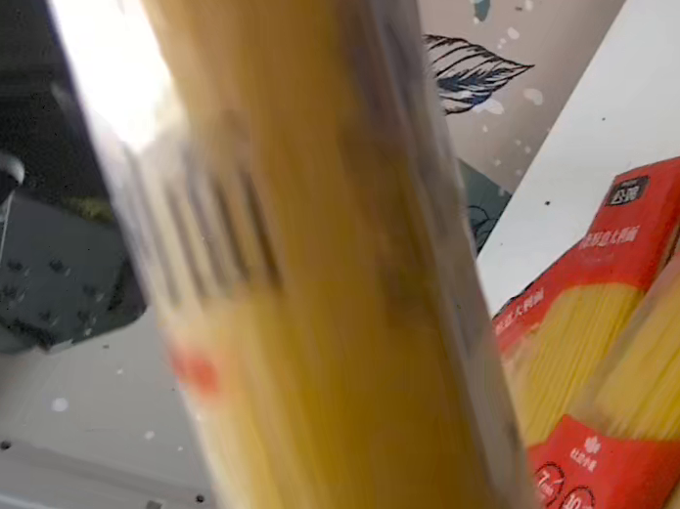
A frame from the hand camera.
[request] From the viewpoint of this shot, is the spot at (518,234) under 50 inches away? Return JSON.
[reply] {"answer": true}
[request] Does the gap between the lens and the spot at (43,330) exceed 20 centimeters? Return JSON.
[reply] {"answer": true}
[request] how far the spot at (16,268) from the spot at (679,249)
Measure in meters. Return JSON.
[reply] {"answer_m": 0.302}
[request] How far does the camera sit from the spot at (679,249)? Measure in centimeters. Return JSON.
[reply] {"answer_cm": 34.3}
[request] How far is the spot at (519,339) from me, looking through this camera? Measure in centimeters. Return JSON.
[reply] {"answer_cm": 49.0}
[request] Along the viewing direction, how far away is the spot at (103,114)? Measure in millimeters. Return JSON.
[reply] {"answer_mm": 76}
